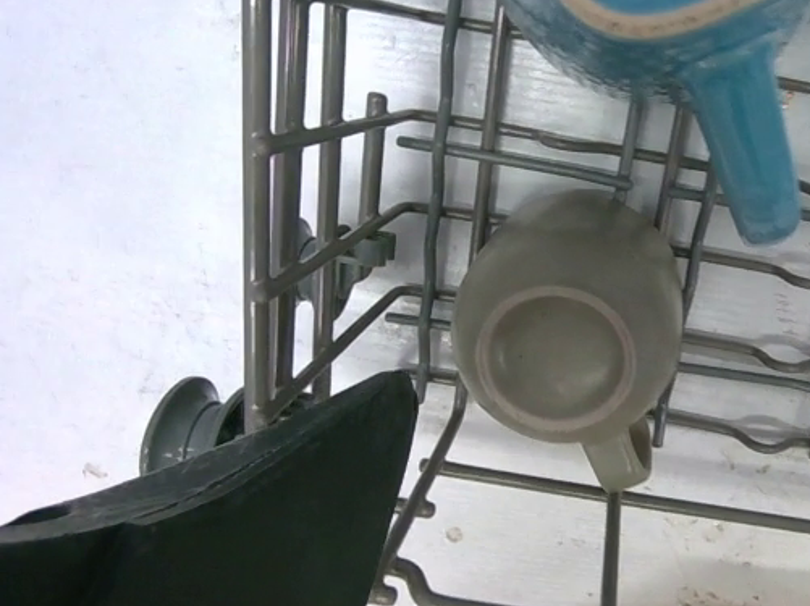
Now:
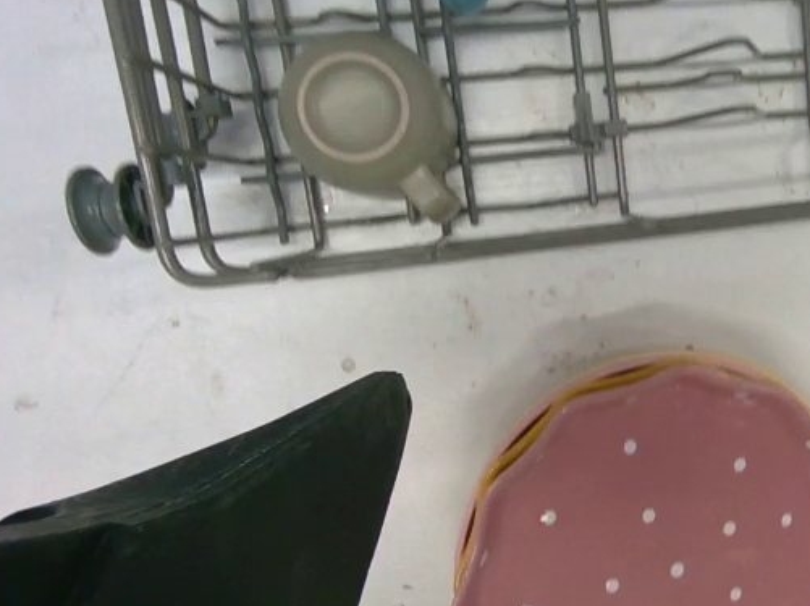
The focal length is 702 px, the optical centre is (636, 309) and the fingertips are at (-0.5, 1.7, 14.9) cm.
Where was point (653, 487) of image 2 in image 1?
out of view
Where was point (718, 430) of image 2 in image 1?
out of view
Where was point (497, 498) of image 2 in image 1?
out of view
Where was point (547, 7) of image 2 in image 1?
out of view
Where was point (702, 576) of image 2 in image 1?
out of view
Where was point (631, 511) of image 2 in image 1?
out of view
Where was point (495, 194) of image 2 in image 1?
[693, 402]
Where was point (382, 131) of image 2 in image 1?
[592, 395]
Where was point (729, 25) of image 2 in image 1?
out of view
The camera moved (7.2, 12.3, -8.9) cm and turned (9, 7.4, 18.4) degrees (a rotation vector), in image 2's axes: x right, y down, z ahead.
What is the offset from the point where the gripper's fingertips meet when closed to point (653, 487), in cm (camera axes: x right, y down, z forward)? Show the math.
Same point in image 1: out of view, so can't triangulate
Depth ~ 31.7 cm
Right of the camera = (x - centre x) * depth / focal length = (653 - 636) * 31.7 / 702 = 0.8 cm
Down from the camera = (y - centre y) * depth / focal length = (487 - 309) * 31.7 / 702 = 8.0 cm
From the fingertips = (right, down, depth) - fingertips = (0.8, 8.0, 31.7) - (-0.5, 1.7, 14.9) = (1.3, 6.3, 16.8) cm
Would closing now pinch that exact spot? no
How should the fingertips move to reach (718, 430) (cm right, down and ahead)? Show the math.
Same point in image 1: out of view, so can't triangulate
Depth ~ 32.4 cm
Right of the camera = (x - centre x) * depth / focal length = (718 - 636) * 32.4 / 702 = 3.8 cm
Down from the camera = (y - centre y) * depth / focal length = (430 - 309) * 32.4 / 702 = 5.6 cm
From the fingertips = (right, down, depth) - fingertips = (3.8, 5.6, 32.4) - (-0.5, 1.7, 14.9) = (4.3, 3.9, 17.5) cm
Would closing now pinch that exact spot? no
